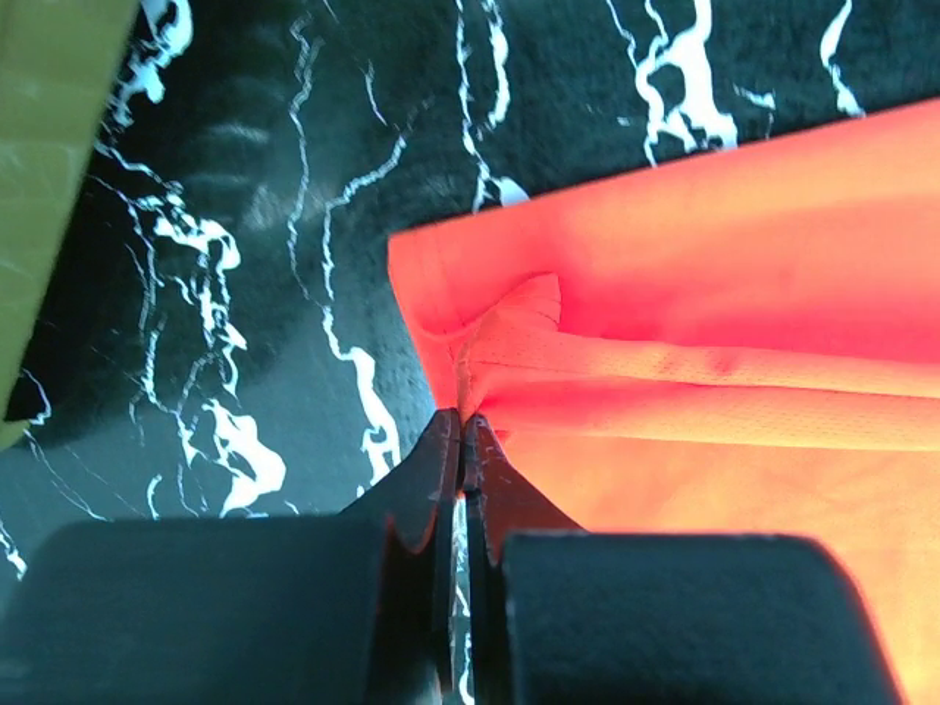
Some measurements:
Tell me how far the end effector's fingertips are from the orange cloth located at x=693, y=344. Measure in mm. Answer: 69 mm.
